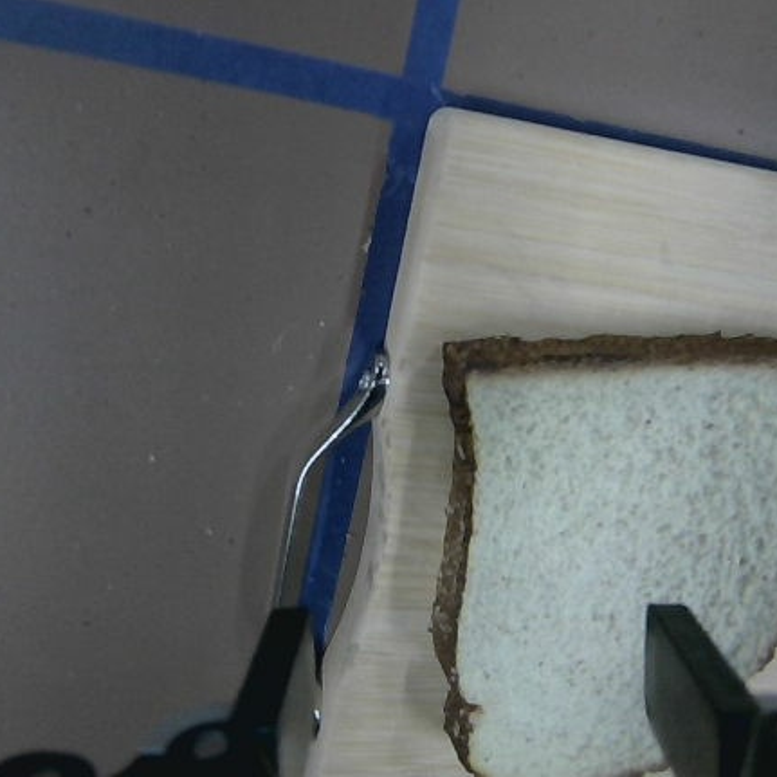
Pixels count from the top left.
lateral/vertical alignment correction for the bread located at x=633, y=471

4.4 centimeters right, then 1.9 centimeters up

Quick check: fingertips to the bread, along the approach axis, how far?

5.8 centimeters

